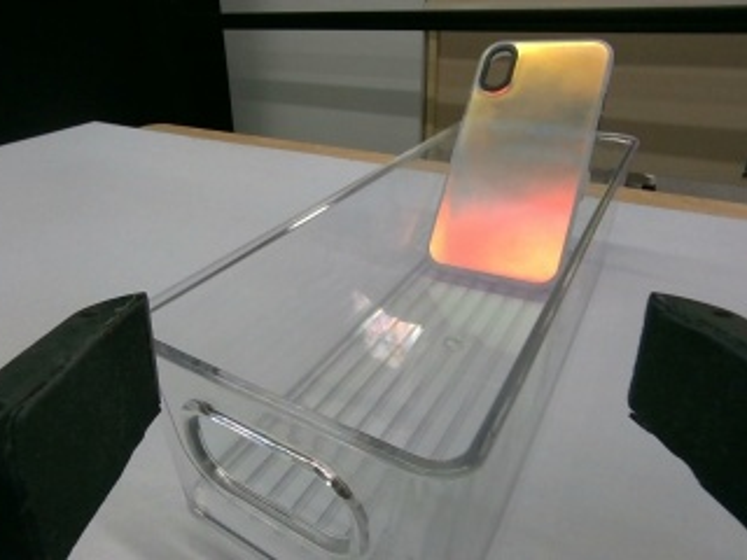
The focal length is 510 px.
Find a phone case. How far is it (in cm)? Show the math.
Position in the image: (524, 157)
Edges: (493, 273), (549, 42)
Apparent span = sqrt((549 - 493)^2 + (273 - 42)^2) = 238 px
Physical span ≈ 13.9 cm
Depth = focal length * physical span / apparent span = 510 * 13.9 / 238 = 29.8 cm
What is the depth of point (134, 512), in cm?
16.5
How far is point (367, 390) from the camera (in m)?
0.210
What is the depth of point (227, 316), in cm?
16.9
